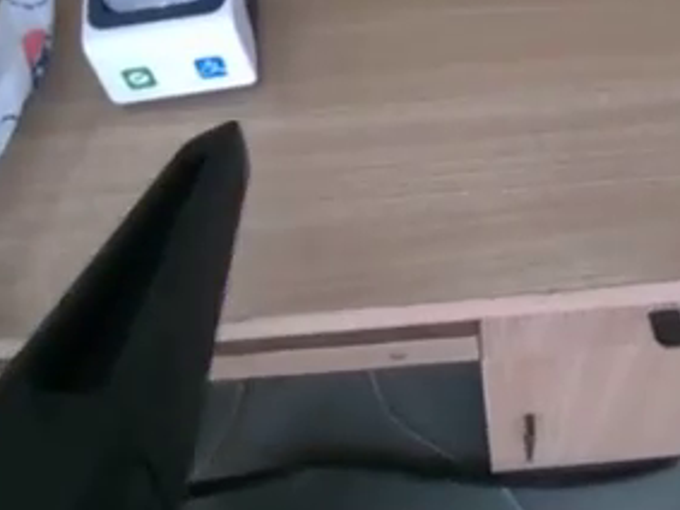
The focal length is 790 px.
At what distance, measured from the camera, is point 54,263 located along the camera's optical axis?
1.471ft

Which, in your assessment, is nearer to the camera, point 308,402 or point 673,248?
point 673,248

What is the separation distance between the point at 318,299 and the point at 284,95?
13.2 centimetres

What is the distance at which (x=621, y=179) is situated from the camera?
42.3 cm

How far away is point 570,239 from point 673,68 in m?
0.133

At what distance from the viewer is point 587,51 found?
0.458 metres

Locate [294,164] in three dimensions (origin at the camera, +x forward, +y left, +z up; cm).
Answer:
(45.1, 2.4, 5.1)

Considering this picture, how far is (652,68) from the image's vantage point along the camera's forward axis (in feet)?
1.469

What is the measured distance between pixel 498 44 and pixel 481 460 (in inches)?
27.73

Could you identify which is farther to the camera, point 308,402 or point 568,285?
point 308,402

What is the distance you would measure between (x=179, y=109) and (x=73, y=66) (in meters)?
0.086

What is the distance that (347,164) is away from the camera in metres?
0.446

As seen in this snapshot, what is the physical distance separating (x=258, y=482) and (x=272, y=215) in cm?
72.7

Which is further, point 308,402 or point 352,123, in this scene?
point 308,402

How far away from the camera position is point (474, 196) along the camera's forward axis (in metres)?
0.429

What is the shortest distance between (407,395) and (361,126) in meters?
0.686

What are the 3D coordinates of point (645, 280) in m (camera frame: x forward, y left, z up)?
(0.400, -0.161, -0.014)

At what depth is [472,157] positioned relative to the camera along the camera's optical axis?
17.28 inches

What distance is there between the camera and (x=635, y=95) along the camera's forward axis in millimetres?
442

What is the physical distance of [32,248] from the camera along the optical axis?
453 mm

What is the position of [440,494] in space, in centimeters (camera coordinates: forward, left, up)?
(106.0, -13.7, -31.5)
